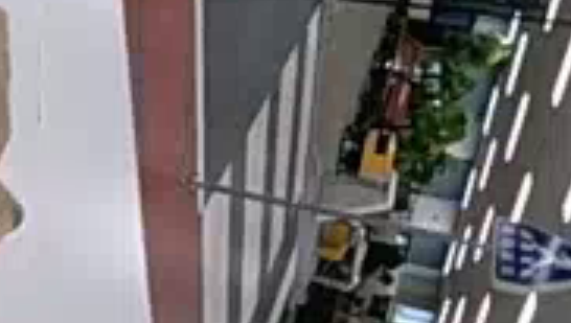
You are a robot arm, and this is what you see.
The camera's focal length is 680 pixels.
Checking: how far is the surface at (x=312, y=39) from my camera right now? approximately 6.45 metres
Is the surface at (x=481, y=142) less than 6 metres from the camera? no
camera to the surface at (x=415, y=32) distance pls approximately 12.49 metres
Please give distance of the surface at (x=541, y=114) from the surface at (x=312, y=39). approximately 4.54 metres
